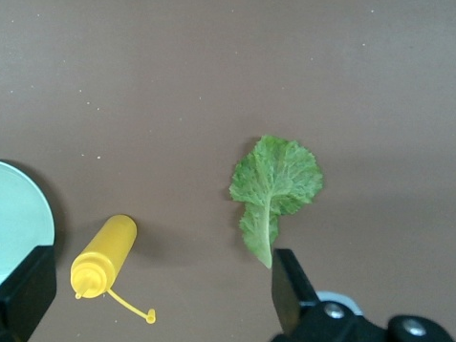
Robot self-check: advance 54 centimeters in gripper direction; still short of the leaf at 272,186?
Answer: No.
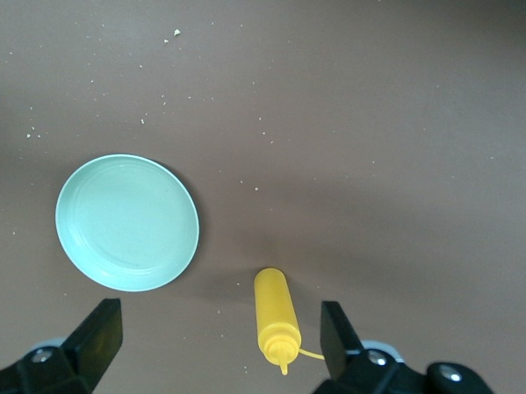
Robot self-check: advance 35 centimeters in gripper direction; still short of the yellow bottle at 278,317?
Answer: No.
